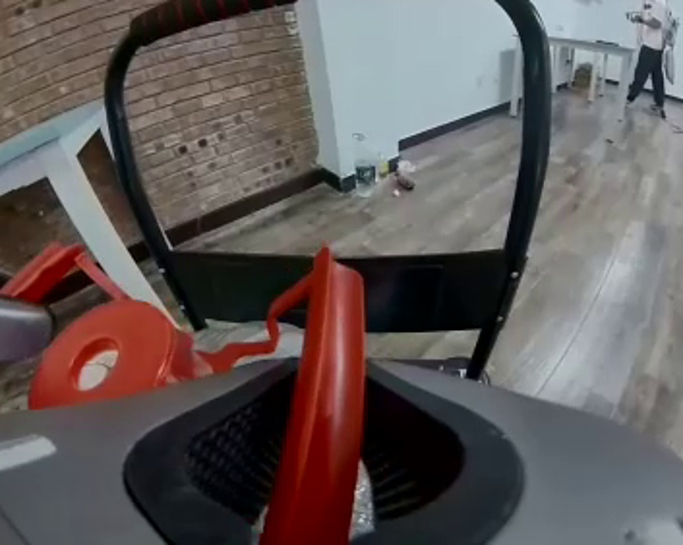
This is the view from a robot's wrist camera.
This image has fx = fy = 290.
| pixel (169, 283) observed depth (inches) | 16 |
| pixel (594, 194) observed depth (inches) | 47 |
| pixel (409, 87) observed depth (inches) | 61 |
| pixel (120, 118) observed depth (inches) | 10 |
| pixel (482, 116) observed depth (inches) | 84 |
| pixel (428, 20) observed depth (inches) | 53 |
